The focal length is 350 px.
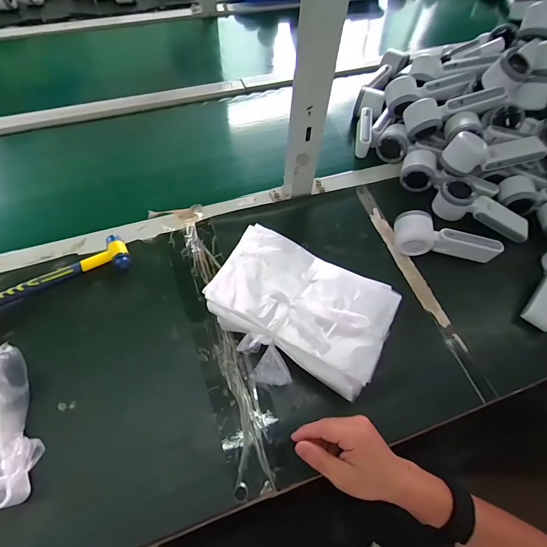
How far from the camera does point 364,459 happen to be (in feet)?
1.189

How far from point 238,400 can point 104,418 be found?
0.172m

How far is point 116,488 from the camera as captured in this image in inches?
16.13

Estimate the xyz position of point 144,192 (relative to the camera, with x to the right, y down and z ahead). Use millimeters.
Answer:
(-230, -144, 613)

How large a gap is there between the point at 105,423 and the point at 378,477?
1.104 feet

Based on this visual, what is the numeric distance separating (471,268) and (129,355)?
55.3 cm

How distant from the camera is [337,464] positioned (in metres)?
0.371

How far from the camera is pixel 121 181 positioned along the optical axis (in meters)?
0.628

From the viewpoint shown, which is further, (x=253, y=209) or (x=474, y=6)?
(x=474, y=6)

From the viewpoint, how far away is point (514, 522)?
38.3 cm

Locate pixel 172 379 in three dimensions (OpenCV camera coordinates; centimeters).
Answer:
(-13.7, 14.4, 46.8)

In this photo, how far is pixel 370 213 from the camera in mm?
611

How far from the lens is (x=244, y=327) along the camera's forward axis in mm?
450

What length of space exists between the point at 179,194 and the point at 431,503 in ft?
1.856

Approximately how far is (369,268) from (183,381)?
1.075 ft

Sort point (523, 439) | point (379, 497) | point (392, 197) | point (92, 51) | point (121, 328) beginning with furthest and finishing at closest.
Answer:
point (92, 51) > point (523, 439) > point (392, 197) > point (121, 328) > point (379, 497)

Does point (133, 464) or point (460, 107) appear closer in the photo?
point (133, 464)

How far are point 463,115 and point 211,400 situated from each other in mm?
619

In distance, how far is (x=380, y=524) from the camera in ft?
1.700

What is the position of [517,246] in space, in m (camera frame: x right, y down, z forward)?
(0.405, -0.045, 0.572)

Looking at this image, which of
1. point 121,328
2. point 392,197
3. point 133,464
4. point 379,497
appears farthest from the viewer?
point 392,197

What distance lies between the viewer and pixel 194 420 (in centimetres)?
44.5

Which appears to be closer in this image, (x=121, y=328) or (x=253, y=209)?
(x=121, y=328)
